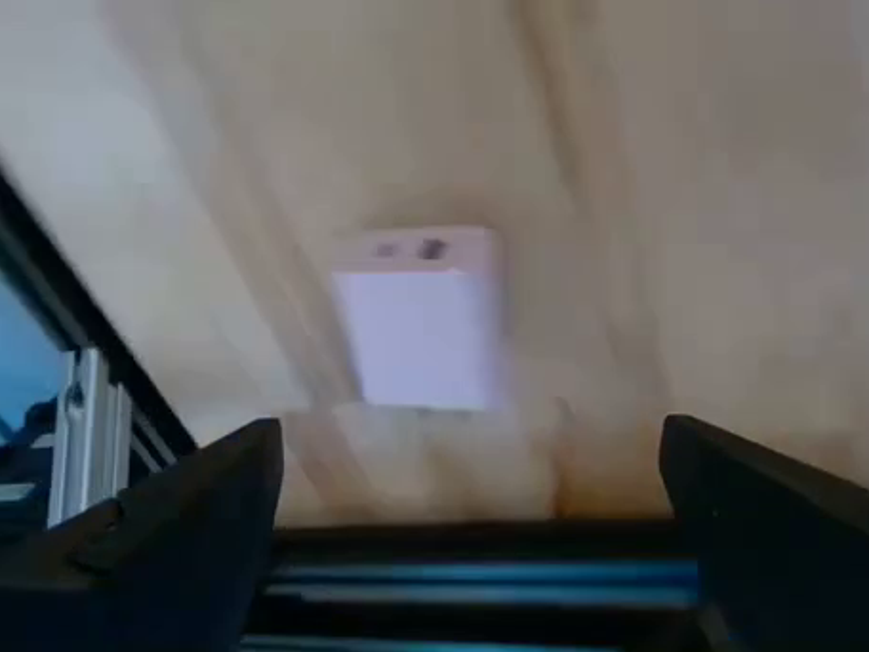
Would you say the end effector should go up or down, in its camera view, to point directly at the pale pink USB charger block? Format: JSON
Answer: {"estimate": "up"}
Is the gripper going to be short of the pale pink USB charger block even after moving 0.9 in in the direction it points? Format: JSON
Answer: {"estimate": true}
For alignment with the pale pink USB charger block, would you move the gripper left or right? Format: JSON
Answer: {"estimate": "left"}
